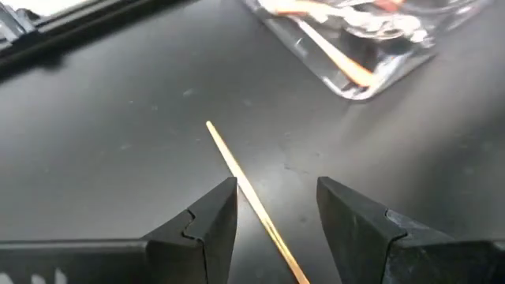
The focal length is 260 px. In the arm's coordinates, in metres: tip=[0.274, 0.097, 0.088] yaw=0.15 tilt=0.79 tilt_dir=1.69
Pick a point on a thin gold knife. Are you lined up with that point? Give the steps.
Thin gold knife: at (245, 189)
Spot straight below the gripper: (265, 221)
Error right in the image ~ -0.015 m
Error up in the image ~ 0.025 m
Image right, in the arm's axes = (cos(yaw), sin(yaw)) = (cos(0.15), sin(0.15)) = (0.989, 0.149)
Image up, in the arm's axes = (-sin(yaw), cos(yaw)) = (-0.149, 0.989)
Move = error right * image right + error up * image up = -0.015 * (0.989, 0.149) + 0.025 * (-0.149, 0.989) = (-0.019, 0.022) m
New position = tip + move = (0.274, 0.097) + (-0.019, 0.022) = (0.255, 0.119) m
Length of the move = sqrt((-0.019)**2 + 0.022**2) = 0.029 m
Lined up (within 0.02 m)? 0.029 >= 0.02, so no
